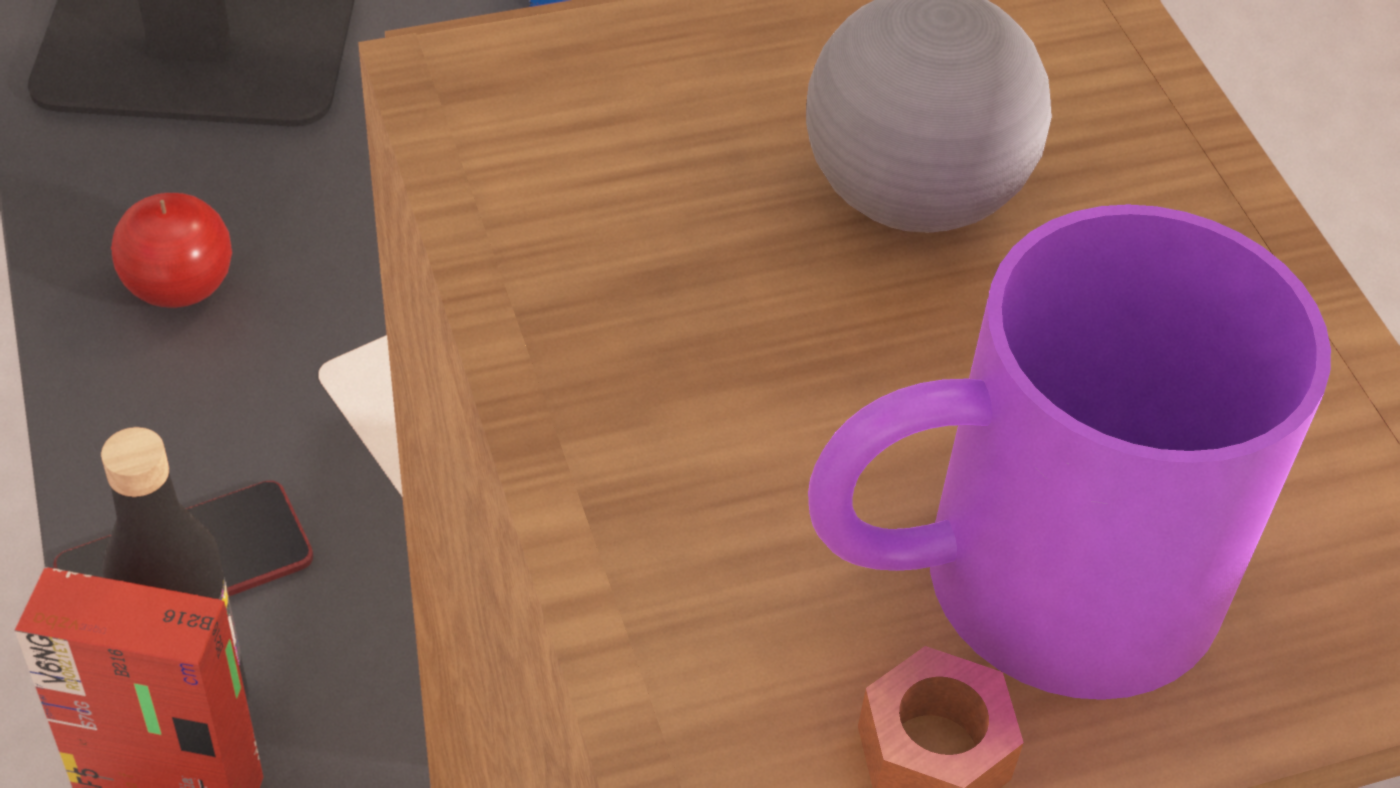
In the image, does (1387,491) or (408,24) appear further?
(408,24)

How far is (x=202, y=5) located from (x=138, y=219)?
0.22 meters

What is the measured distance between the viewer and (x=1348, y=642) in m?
0.51

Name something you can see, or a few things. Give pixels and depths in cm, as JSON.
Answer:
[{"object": "mug", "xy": [1078, 506], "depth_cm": 44.0}, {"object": "nut", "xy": [947, 698], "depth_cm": 48.0}]

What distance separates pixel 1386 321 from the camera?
8.381ft

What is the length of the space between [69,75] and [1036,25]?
3.424ft

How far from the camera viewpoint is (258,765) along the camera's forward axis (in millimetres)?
1157

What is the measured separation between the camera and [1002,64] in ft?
1.78

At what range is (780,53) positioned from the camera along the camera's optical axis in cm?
63.3

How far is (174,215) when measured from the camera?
1.35 metres

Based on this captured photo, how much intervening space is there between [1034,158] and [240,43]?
3.605ft

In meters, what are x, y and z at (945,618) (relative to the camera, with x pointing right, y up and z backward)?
(0.059, -0.054, -0.504)

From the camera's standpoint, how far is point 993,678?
47.4cm

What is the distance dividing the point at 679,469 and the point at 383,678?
0.73 metres

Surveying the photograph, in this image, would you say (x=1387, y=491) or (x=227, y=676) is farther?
(x=227, y=676)

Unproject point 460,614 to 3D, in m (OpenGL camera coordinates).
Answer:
(-0.079, -0.072, -0.684)

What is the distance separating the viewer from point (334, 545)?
4.189 ft

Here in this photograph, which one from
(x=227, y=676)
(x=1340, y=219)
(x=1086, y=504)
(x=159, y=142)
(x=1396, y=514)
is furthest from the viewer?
(x=1340, y=219)
